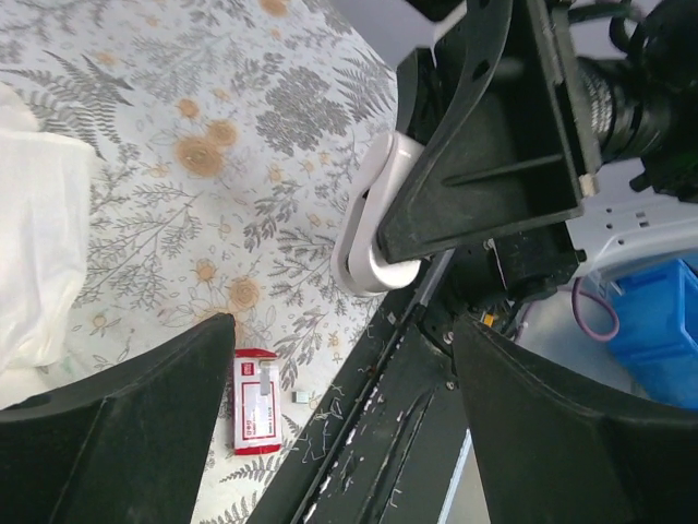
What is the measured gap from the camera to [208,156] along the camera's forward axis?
1.346 feet

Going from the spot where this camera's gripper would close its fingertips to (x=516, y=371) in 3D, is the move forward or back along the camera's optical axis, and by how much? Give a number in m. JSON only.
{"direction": "back", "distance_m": 0.057}

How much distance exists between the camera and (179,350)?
10.4 centimetres

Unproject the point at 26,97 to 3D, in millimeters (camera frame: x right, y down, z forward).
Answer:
(-261, -137, 338)

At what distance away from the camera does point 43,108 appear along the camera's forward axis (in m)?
0.342

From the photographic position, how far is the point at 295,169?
0.464 metres

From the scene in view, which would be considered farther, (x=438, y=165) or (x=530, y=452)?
(x=438, y=165)

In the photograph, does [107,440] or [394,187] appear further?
[394,187]

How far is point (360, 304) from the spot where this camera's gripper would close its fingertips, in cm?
29.5

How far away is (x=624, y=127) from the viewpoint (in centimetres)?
20.0

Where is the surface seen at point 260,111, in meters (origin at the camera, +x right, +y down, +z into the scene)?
(-0.101, -0.173, 0.469)

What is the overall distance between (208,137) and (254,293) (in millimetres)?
165

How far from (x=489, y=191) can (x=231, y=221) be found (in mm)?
289

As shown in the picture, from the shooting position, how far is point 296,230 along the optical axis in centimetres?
43.4

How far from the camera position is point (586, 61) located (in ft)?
0.641

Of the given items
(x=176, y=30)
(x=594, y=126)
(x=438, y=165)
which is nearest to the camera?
(x=438, y=165)

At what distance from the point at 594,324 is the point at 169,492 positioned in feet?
2.406

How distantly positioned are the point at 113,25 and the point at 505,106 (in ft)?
1.361

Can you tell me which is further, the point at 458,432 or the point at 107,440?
the point at 458,432

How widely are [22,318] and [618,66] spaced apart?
0.352 metres

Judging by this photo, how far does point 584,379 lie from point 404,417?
353 millimetres

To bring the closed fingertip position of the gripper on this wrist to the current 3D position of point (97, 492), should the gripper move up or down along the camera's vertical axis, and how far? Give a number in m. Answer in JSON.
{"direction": "down", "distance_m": 0.018}

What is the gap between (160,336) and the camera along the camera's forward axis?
32.6 cm

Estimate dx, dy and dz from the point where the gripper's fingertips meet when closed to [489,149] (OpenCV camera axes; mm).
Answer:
(57, -64, 13)

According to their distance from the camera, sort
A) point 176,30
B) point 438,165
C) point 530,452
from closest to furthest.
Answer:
point 530,452, point 438,165, point 176,30

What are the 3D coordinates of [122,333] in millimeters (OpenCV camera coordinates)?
(-170, 49, 312)

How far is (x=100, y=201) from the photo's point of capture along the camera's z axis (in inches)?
13.34
